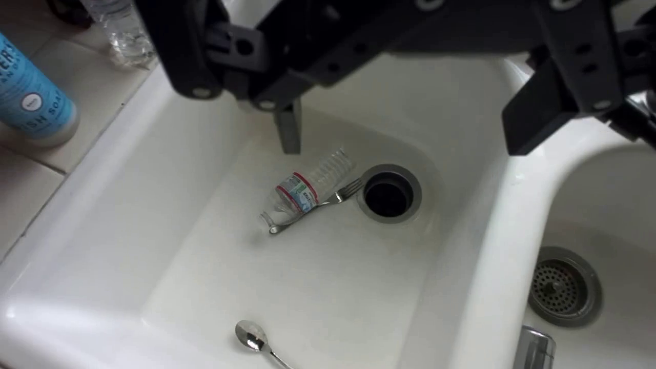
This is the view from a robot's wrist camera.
Depth to the drain @ (389, 195), please. Give it in meters. Digits only.
0.429
What distance separates the basin @ (328, 282) from the camera, in meters? Digits only.
0.394
I need the actual distance from the drain @ (389, 195) to the fork @ (349, 189), not the on-screen one. Give it in meters. Digits only.
0.047
Depth of the spot at (375, 287) from the viewer, in meters? Digits only.
0.394
Next, the distance between the spot at (378, 296) and the basin @ (328, 282). Give it in meters. Digits only.
0.054
The fork @ (349, 189): more than 0.9 m from the lens or not? (yes/no)
No.
Camera-to-spot at (378, 296) range, in meters? Digits only.
0.390
